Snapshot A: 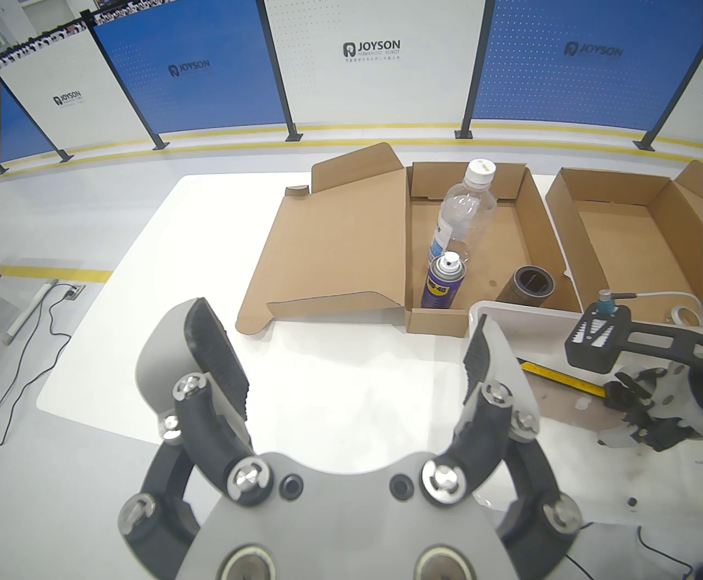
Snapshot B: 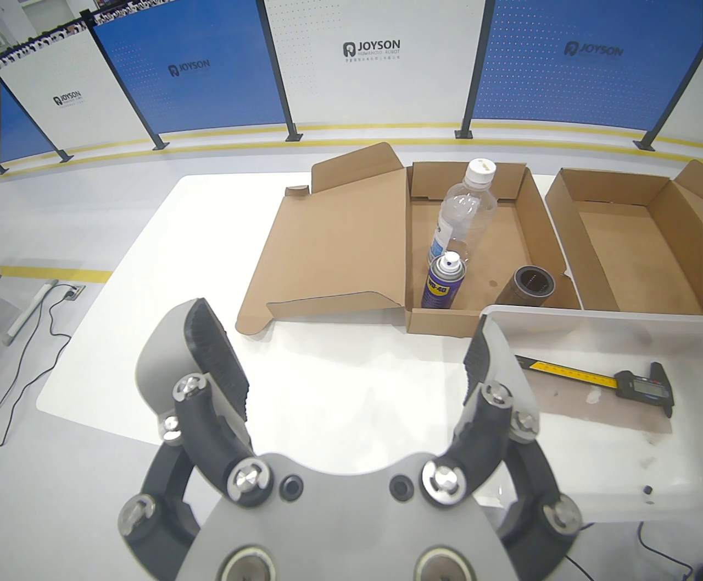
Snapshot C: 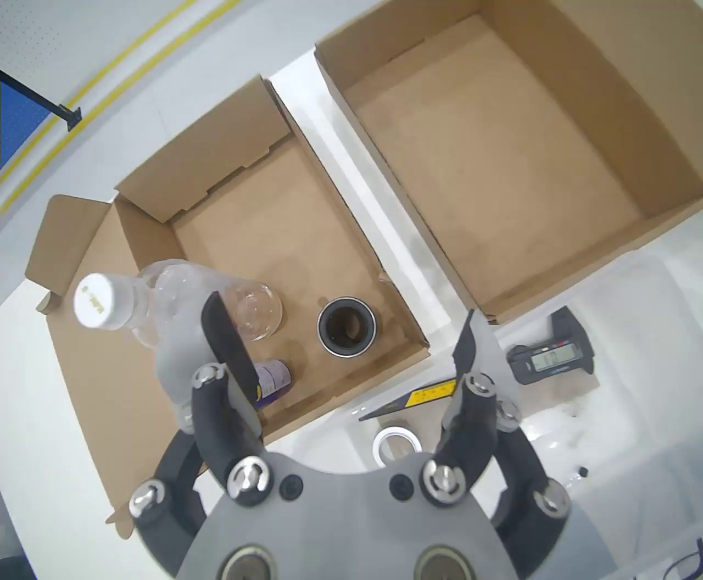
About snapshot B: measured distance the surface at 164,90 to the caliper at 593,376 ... 11 ft
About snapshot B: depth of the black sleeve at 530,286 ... 1 ft
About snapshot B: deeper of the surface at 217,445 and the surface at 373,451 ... the surface at 373,451
